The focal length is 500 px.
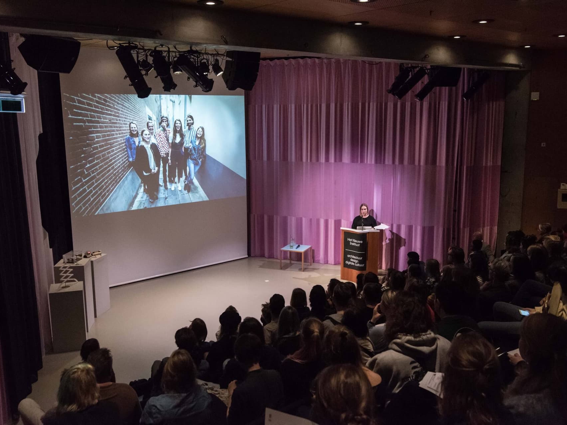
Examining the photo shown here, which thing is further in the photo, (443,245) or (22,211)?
(443,245)

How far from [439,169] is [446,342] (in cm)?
563

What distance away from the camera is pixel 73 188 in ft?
23.1

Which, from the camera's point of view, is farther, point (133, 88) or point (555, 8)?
point (133, 88)

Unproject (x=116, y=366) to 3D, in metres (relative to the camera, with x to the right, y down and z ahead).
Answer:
(-1.77, 1.63, 5.31)

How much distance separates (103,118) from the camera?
24.2 feet

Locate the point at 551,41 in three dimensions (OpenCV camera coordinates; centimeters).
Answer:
(358, -228, 672)

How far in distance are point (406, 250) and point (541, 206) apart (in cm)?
217

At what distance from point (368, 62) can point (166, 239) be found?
445cm

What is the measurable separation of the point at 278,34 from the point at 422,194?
4265 mm

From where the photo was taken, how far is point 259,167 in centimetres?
956

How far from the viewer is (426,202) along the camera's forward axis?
8187 mm

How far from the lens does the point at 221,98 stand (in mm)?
8833

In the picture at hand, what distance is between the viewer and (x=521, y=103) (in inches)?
308

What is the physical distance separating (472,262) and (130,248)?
522 centimetres

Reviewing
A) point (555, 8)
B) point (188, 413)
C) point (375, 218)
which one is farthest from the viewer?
point (375, 218)

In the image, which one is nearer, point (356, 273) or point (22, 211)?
point (22, 211)

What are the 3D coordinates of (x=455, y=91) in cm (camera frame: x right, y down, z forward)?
(270, -190, 788)

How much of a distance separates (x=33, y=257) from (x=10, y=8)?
289 cm

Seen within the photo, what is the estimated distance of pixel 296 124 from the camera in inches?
357

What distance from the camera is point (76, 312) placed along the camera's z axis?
5700mm

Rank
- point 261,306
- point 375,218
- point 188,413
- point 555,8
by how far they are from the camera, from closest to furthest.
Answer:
1. point 188,413
2. point 555,8
3. point 261,306
4. point 375,218

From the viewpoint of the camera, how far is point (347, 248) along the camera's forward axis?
791 centimetres
